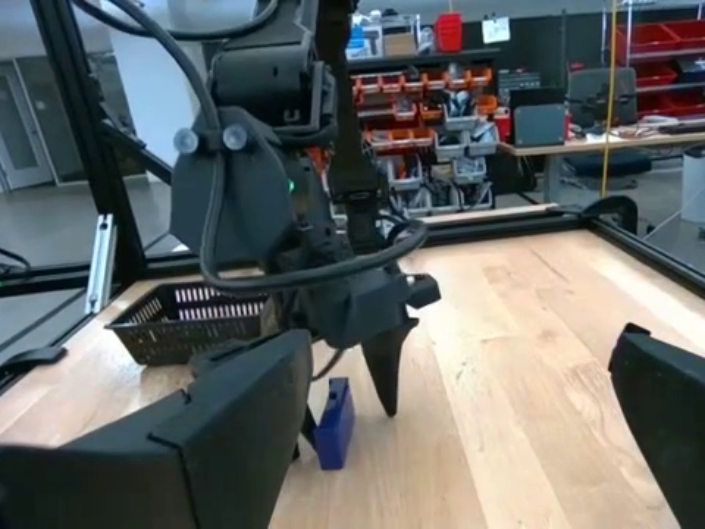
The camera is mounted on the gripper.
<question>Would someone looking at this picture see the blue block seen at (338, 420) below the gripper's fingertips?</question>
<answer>Yes.</answer>
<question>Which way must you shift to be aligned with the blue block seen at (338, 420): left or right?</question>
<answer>Hmm, left.</answer>
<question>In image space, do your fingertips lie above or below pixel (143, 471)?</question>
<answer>In the image, the fingertips are above pixel (143, 471).</answer>
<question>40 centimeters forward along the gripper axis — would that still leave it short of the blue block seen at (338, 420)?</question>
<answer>no</answer>
